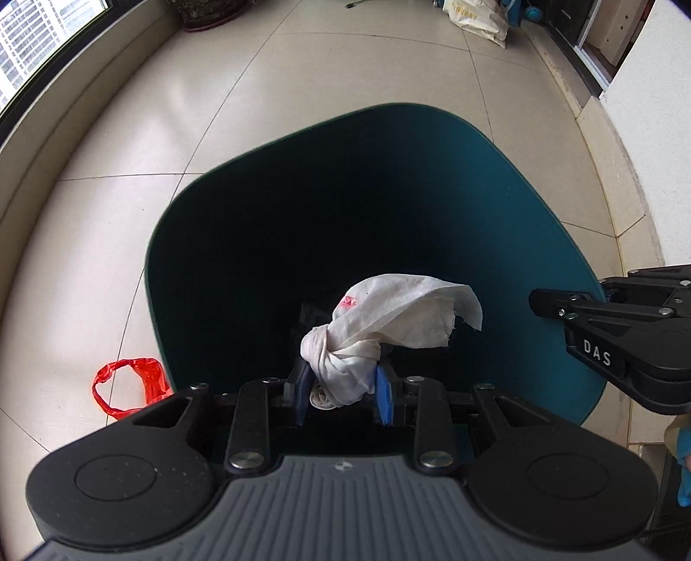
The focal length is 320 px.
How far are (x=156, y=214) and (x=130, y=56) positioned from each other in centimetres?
72.0

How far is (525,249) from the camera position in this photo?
183mm

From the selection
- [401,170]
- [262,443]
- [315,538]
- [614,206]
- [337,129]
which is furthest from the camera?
[614,206]

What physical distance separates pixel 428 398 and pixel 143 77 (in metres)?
1.09

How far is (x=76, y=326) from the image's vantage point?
429 mm

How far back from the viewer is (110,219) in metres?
0.50

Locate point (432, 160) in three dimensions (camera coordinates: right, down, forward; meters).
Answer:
(0.063, -0.088, 0.209)

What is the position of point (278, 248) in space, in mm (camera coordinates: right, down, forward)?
(-52, -30, 257)

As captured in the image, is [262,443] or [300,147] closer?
[262,443]

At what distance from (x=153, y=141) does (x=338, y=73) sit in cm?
43.6

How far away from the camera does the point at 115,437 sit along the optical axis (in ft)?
0.18

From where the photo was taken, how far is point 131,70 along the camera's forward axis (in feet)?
2.30

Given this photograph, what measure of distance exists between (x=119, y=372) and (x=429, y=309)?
0.48 metres

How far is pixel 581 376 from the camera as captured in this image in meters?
0.14

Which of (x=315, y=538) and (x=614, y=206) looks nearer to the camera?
(x=315, y=538)

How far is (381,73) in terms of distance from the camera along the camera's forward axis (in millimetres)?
618

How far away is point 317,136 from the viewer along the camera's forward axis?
18.4cm
